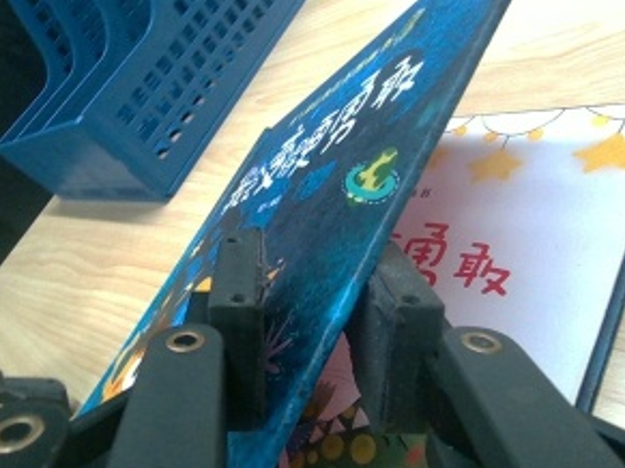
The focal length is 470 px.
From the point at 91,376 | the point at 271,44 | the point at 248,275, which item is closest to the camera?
the point at 248,275

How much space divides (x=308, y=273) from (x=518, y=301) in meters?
0.087

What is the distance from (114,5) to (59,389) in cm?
32.8

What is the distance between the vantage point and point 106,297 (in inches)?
12.68

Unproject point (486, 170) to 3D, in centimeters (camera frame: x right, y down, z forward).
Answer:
(7.1, -2.6, 20.1)

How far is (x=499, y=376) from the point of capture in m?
0.066

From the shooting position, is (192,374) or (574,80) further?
(574,80)

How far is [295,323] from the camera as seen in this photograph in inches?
3.70

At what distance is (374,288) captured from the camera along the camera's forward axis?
3.33 inches

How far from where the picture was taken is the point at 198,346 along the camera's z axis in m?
0.070

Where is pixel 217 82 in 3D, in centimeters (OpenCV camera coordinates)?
(-8.0, -12.8, 38.9)

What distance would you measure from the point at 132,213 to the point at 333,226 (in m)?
0.315

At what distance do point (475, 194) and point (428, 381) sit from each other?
136mm

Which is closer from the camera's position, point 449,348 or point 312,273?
point 449,348

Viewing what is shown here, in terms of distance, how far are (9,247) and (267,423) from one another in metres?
1.256

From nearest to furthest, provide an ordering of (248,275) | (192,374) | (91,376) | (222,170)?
1. (192,374)
2. (248,275)
3. (91,376)
4. (222,170)

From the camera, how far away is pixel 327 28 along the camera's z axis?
15.09 inches

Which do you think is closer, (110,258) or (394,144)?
(394,144)

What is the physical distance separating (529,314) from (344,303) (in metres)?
0.096

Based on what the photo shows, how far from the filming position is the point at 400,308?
75mm

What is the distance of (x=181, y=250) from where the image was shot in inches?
11.94

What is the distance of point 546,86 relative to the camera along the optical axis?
21.1 cm

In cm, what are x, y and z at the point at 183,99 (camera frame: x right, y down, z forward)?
(-10.3, -10.8, 36.6)
